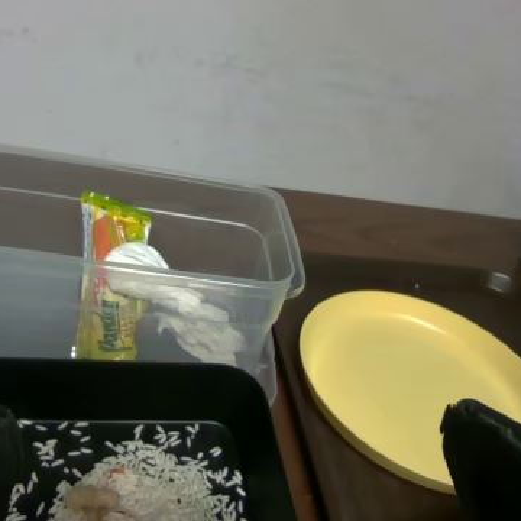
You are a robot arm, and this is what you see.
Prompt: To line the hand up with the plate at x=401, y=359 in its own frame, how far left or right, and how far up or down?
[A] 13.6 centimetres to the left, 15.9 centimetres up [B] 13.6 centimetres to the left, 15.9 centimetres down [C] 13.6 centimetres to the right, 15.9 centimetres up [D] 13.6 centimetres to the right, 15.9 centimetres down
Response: D

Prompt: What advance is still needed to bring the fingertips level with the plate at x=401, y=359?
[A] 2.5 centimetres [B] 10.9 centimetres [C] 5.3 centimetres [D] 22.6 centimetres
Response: D

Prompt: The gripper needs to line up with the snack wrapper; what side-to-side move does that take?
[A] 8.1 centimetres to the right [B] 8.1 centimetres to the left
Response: B

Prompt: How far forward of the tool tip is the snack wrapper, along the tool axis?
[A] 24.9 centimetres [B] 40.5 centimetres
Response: A

